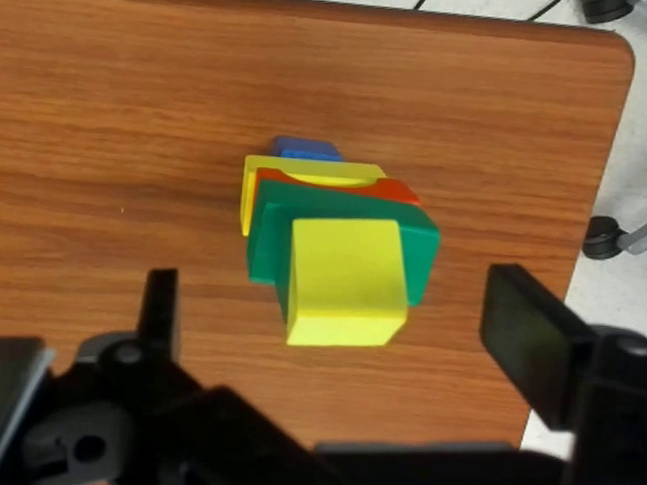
Query: Determine whether point (323, 147) is located at a distance greater than 20 centimetres from the camera. Write 1 for yes and 0 for no.
Result: 1
Query: From this vantage point, how far off is point (393, 31)? [centimetres] No need to be exact.
Result: 31 centimetres
Query: Depth comparison between point (120, 120) and point (430, 304): which is farther?
Result: point (430, 304)
Query: How much distance lies between point (393, 31) and point (323, 147), point to point? [centimetres] No need to be exact.
Result: 6 centimetres
Query: If I'm looking through this camera, how far away is point (586, 216)? [centimetres] No need to be exact.
Result: 35 centimetres
